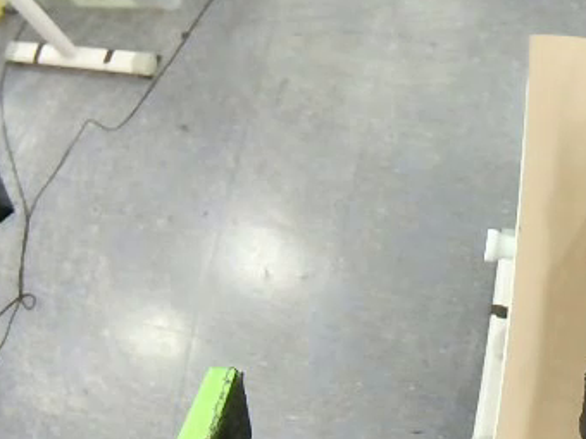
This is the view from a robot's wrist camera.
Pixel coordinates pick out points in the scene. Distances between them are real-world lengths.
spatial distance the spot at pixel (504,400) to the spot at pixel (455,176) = 0.97 m.
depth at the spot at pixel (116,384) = 1.43 m.
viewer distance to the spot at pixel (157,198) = 1.51 m.
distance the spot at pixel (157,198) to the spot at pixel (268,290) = 0.36 m.
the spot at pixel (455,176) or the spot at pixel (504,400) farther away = The spot at pixel (455,176).
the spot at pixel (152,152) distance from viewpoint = 1.54 m.
